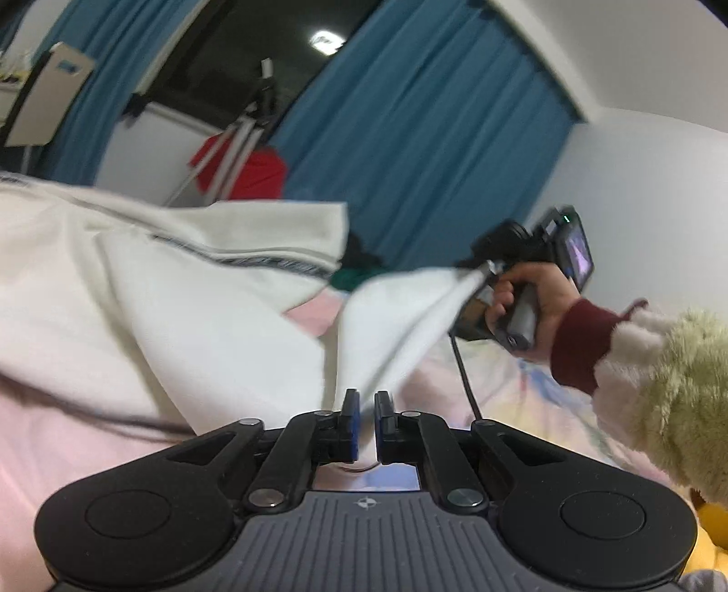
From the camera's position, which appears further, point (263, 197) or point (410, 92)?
point (410, 92)

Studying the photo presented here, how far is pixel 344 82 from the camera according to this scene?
1514 millimetres

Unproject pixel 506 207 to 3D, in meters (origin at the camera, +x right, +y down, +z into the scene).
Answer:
(0.978, -0.734, 2.160)

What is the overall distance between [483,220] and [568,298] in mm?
2045

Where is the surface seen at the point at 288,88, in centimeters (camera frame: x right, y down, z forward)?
(-43.9, -121.9, 149.8)

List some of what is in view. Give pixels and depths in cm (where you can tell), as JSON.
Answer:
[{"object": "stand", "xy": [238, 150], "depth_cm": 103.6}, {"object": "white garment", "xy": [150, 296]}, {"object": "chair", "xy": [41, 100]}]

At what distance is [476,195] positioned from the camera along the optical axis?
2.049m

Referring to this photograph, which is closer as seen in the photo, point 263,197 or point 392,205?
point 263,197

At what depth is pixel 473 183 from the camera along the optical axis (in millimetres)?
2014

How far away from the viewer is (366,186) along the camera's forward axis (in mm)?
1809

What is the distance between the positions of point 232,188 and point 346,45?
41.22 inches

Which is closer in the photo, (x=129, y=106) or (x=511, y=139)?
(x=129, y=106)

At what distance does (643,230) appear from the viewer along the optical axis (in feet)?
4.635

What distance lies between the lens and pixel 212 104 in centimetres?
139.2

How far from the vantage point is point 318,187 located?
170.2cm

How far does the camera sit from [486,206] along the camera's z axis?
210.7cm

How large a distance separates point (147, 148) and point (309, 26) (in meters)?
1.123

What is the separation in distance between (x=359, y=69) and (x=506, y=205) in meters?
1.351
